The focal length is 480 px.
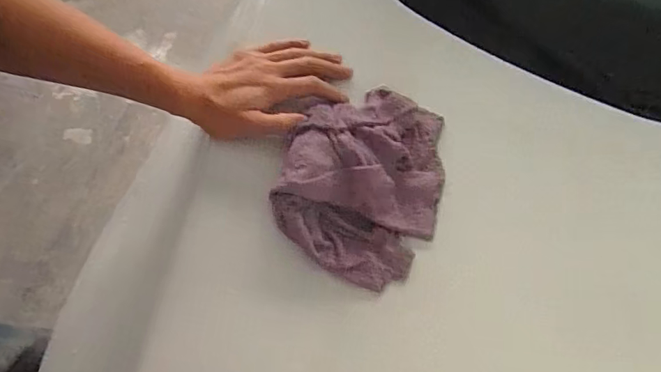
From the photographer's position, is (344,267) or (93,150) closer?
(344,267)

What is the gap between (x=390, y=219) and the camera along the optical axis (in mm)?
443

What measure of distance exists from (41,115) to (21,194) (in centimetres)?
25.0

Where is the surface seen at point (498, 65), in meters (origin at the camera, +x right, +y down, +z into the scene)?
(0.190, -0.137, 0.543)

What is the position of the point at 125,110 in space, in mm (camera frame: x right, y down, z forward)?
(-655, -242, 1539)

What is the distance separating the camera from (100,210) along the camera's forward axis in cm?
147.6

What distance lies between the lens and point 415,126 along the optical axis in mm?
482

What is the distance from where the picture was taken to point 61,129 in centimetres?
149.7

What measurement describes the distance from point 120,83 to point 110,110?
1.228 m

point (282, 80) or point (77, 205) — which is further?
point (77, 205)

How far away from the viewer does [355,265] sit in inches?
16.91

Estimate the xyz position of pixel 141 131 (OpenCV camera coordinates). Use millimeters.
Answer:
(-608, -176, 1550)

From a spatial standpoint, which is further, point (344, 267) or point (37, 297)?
point (37, 297)

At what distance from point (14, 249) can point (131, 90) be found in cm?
122.6

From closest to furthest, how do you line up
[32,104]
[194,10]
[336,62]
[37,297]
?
[336,62]
[37,297]
[32,104]
[194,10]

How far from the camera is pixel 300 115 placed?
1.495 ft

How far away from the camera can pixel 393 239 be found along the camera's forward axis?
1.448ft

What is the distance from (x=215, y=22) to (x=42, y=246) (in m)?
0.947

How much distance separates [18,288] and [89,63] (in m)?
1.214

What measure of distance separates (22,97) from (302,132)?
55.08 inches

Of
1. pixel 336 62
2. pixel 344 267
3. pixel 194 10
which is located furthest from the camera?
pixel 194 10

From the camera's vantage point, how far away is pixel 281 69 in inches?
18.66

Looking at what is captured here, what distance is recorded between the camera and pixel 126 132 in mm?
1536
